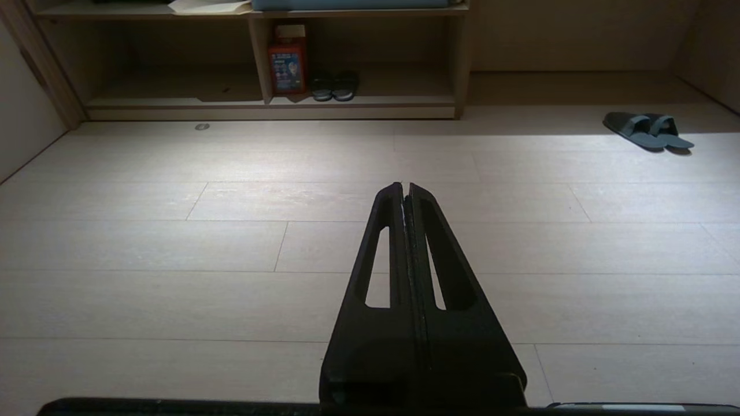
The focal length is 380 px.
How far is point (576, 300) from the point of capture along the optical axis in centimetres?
89.6

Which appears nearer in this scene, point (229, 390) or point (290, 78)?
point (229, 390)

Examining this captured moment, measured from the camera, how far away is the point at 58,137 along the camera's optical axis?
1.533 m

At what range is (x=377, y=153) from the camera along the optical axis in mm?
1405

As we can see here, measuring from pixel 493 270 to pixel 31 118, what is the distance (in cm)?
174.2

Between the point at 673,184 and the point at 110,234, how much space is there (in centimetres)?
178.7

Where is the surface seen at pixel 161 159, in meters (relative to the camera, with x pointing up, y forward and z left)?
(0.196, 1.406, 0.787)

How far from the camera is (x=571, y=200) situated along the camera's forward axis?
118.6 centimetres

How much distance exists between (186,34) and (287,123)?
0.797m

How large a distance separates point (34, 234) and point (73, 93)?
0.758 meters

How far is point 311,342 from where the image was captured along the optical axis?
0.827 meters

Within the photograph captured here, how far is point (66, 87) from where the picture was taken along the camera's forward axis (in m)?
1.526

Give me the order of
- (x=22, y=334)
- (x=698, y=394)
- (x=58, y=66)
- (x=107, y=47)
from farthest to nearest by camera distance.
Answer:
(x=107, y=47) → (x=58, y=66) → (x=22, y=334) → (x=698, y=394)

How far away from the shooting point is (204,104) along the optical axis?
1.583m

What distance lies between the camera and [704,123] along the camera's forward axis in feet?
5.010

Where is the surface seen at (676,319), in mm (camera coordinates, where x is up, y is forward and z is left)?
(-248, 853, -702)

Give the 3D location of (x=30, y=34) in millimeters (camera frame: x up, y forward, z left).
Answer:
(652, 1382, 1252)

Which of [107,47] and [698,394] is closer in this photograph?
[698,394]

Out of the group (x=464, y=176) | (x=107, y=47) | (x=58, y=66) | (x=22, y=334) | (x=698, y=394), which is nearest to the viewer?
(x=698, y=394)

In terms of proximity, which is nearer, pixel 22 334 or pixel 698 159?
pixel 22 334

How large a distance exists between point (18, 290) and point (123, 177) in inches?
19.43

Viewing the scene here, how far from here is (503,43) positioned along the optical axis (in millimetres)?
1890

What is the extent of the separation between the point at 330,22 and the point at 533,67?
1.065 metres
